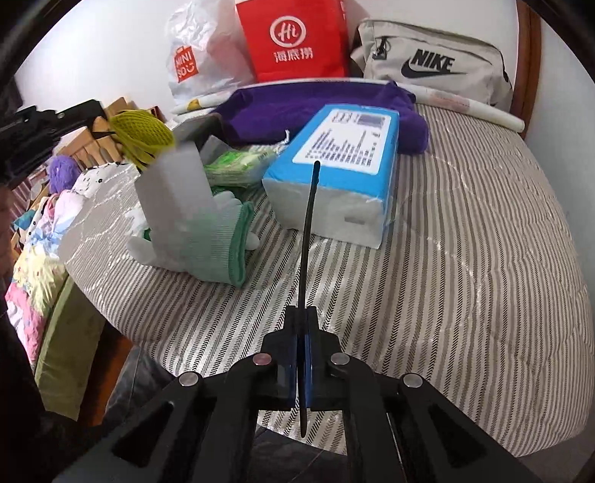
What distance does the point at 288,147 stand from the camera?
0.19 metres

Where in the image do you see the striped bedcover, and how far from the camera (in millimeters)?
(467,238), 172 millimeters

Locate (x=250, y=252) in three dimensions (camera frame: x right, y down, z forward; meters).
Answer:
(-0.041, 0.009, 0.202)

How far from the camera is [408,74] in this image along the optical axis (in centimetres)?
34.6

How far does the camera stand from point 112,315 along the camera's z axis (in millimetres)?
186

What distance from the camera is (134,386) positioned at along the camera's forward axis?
0.739ft

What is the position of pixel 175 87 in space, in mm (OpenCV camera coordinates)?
(-350, -449, 497)

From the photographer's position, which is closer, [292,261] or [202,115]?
[292,261]

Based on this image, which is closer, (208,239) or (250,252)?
(208,239)

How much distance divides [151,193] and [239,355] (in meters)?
0.15

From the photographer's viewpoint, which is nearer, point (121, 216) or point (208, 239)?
point (208, 239)

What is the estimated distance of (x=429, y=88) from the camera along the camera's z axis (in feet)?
1.09

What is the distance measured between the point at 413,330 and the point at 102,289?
1.070 ft

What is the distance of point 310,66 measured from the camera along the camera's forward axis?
43.8 cm

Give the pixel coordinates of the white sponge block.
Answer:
(174,199)

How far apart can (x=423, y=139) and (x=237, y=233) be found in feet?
0.79

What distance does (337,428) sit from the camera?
0.11 m

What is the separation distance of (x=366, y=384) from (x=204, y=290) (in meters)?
0.16

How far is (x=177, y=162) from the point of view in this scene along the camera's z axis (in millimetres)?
159
